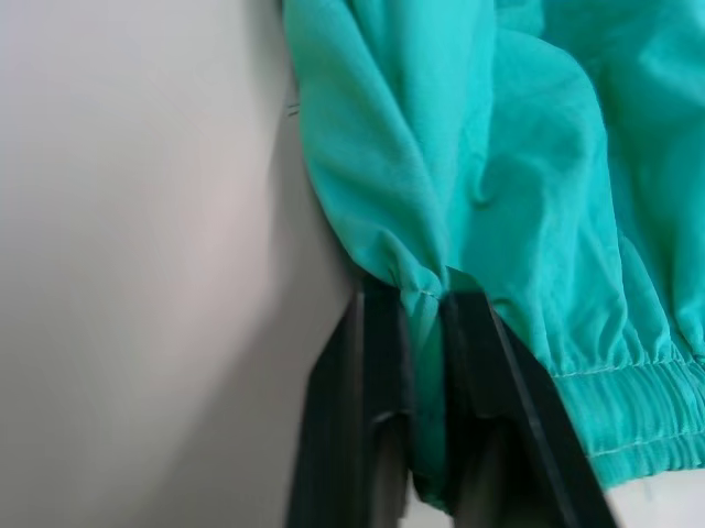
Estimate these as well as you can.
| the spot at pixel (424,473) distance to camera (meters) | 0.069 |
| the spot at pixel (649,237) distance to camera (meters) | 0.134 |
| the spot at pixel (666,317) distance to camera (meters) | 0.127 |
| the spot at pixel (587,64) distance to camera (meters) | 0.139 |
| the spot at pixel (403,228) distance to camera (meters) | 0.080 |
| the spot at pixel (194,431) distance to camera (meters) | 0.077 |
